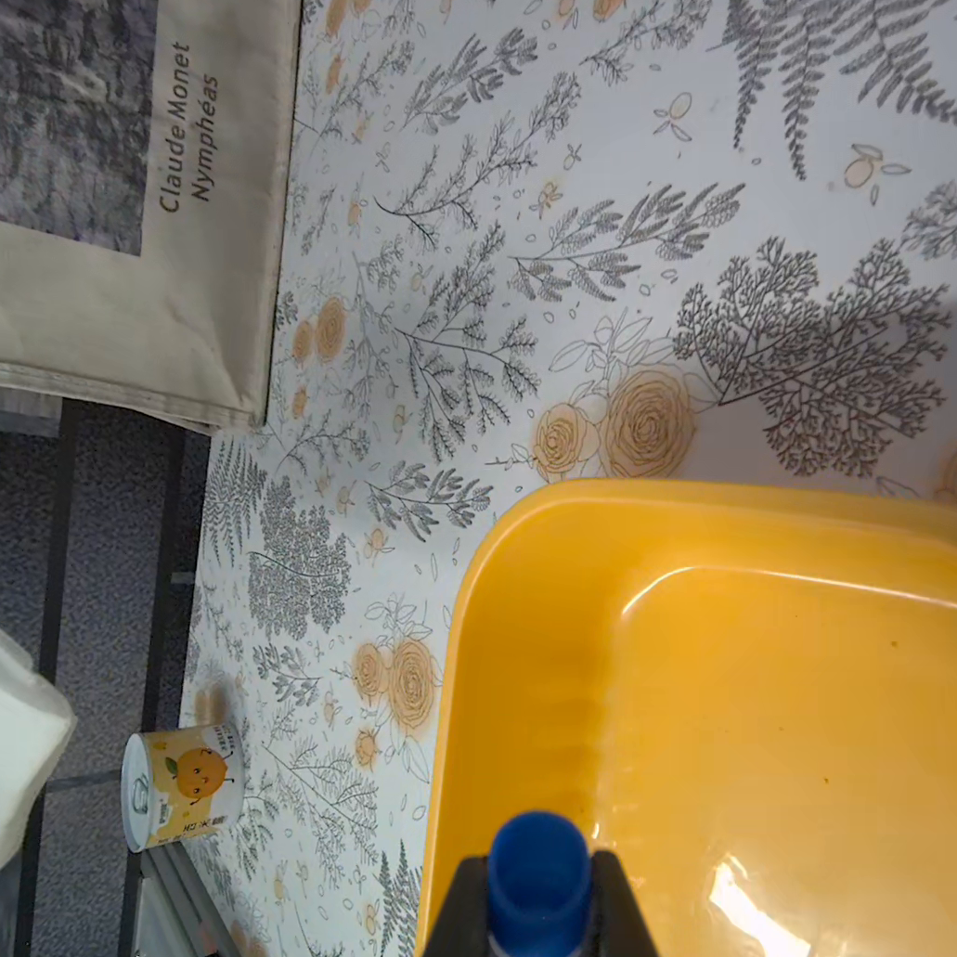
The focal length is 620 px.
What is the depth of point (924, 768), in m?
0.15
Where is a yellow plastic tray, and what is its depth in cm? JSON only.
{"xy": [925, 791], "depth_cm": 15.1}
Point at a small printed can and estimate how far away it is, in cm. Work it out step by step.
Location: (183, 768)
Edge pixels: (121, 794), (242, 778)
Span in the image = √((242 - 121)² + (794 - 778)²) = 122 px
True span ≈ 8.4 cm
Distance = focal length × true span / span in the image = 620 × 8.4 / 122 = 42.7 cm
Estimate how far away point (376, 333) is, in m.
0.35
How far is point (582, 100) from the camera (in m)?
0.25
